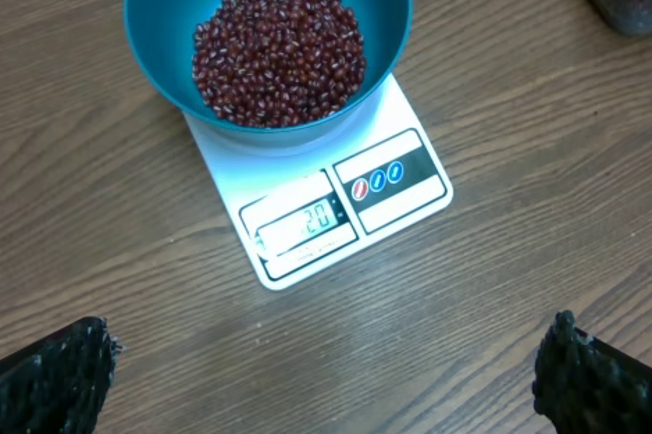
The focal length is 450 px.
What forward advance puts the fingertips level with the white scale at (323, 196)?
21.2 centimeters
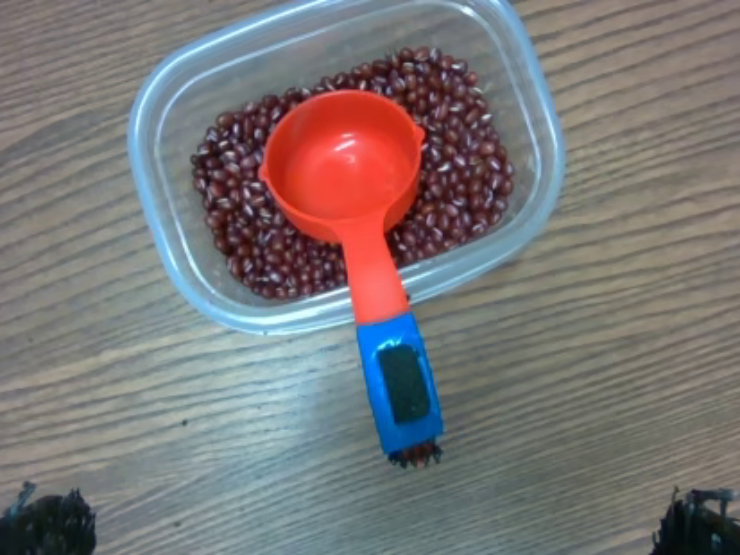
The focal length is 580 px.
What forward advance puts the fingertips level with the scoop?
19.4 centimeters
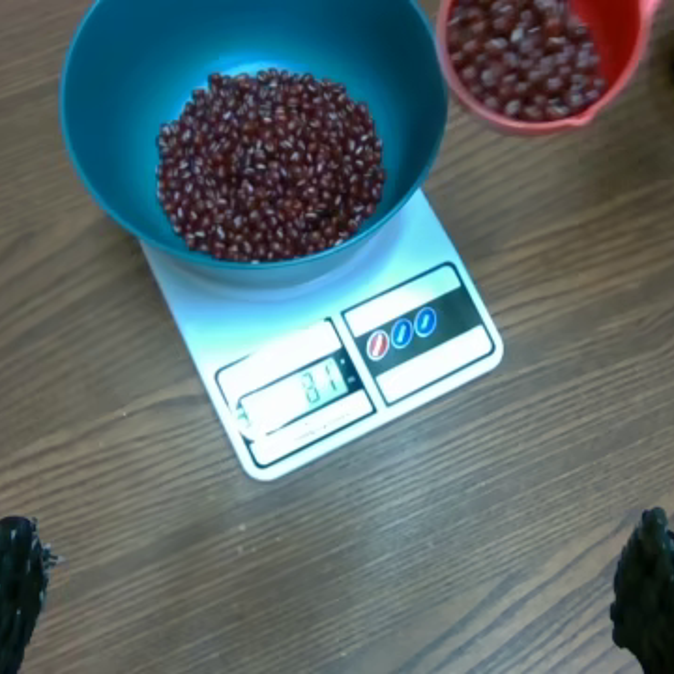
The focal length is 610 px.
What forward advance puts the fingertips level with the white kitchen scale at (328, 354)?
21.2 centimeters
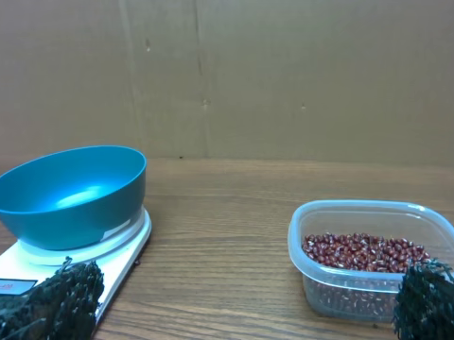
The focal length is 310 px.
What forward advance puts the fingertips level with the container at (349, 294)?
11.7 centimeters
